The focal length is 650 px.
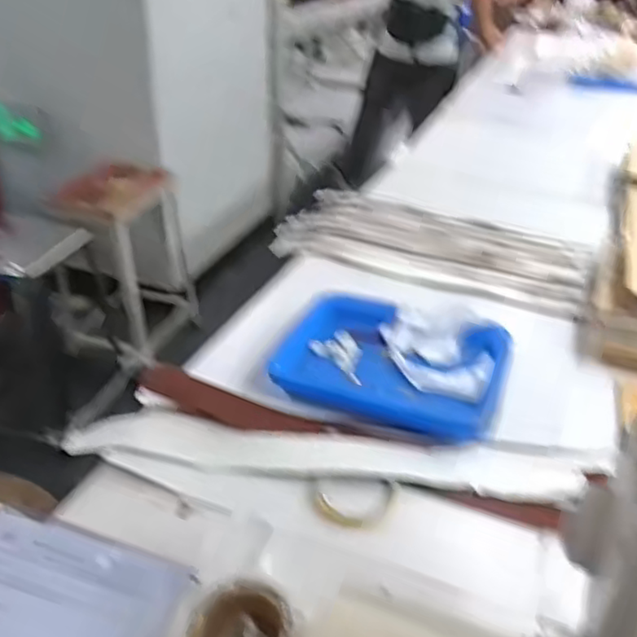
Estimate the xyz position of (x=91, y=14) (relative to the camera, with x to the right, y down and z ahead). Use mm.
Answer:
(-633, -851, 1830)

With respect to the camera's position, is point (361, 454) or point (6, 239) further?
point (6, 239)

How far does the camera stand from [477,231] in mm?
1197

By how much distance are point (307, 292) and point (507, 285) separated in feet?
1.065

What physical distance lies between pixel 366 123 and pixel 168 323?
123.0 centimetres

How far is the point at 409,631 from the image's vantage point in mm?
502

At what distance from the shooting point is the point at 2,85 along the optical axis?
1.807 meters

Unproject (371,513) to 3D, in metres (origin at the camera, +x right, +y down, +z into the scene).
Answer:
(0.054, 0.197, 0.663)

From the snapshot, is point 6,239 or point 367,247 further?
point 6,239

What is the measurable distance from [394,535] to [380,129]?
219.7 centimetres

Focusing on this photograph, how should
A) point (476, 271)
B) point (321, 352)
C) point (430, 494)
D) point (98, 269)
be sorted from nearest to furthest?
1. point (430, 494)
2. point (321, 352)
3. point (476, 271)
4. point (98, 269)

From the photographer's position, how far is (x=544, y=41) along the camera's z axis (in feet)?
8.193

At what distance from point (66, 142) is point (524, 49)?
1.680 m

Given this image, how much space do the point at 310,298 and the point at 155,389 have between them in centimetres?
26.0

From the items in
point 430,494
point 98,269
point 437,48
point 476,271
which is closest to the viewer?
point 430,494

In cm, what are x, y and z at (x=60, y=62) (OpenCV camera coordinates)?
(-72.3, -72.0, 184.5)

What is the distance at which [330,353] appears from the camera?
0.854 meters

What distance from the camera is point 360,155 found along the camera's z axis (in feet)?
8.880

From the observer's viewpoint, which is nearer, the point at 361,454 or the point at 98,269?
the point at 361,454

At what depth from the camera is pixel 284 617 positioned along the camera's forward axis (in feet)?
1.718

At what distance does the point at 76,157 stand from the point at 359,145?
1182mm

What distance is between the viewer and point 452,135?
6.133ft

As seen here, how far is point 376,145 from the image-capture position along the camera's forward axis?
2.639 meters
